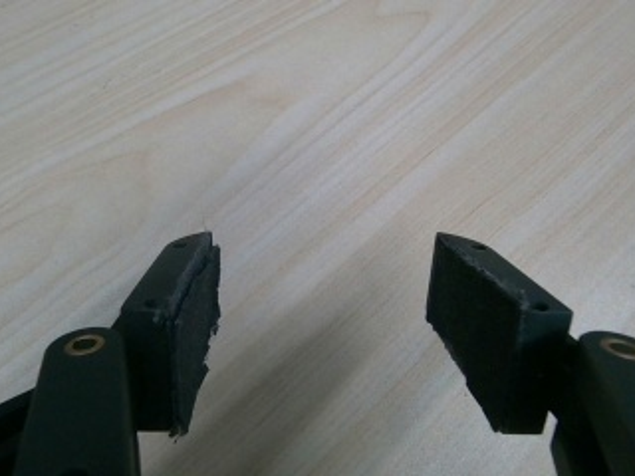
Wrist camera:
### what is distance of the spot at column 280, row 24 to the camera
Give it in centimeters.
17.4

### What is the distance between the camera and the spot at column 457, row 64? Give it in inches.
7.0

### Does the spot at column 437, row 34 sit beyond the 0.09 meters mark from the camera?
Yep

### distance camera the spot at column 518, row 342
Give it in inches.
2.9

